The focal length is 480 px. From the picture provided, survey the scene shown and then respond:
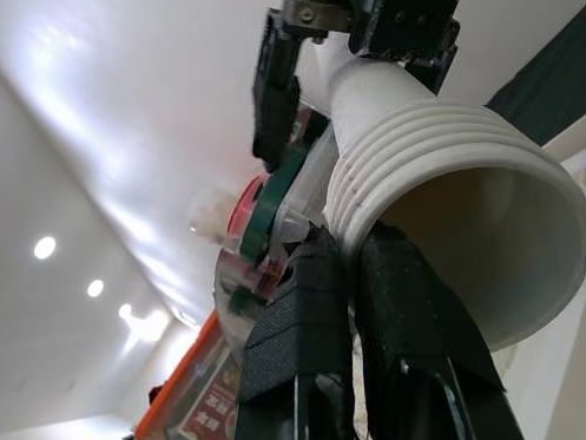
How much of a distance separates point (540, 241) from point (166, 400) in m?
1.126

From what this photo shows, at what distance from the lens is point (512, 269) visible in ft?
0.361

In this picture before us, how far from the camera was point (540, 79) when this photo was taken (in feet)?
1.910

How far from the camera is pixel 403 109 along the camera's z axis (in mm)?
102

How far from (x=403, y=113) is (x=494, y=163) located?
26 millimetres

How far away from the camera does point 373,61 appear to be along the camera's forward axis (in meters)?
0.180

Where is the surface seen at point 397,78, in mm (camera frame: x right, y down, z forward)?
(35, -47, 155)

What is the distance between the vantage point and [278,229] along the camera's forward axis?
0.967 metres

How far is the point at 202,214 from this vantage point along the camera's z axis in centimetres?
134.1

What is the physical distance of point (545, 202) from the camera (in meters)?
0.096

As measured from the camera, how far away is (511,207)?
11.0 cm

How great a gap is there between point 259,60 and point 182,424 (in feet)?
3.400

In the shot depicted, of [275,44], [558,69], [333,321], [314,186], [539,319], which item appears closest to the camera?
[333,321]

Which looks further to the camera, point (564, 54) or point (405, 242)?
point (564, 54)

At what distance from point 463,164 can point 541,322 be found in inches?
1.76

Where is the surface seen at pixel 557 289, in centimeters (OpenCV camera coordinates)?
(5.5, 1.5, 9.8)

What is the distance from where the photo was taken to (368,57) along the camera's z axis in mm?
182

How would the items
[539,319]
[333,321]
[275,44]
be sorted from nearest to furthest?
1. [333,321]
2. [539,319]
3. [275,44]

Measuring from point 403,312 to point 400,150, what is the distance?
3.7cm

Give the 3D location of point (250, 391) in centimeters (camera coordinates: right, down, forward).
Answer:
(-0.6, 2.2, 6.4)

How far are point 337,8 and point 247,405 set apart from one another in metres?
0.165

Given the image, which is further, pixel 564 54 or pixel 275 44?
pixel 564 54
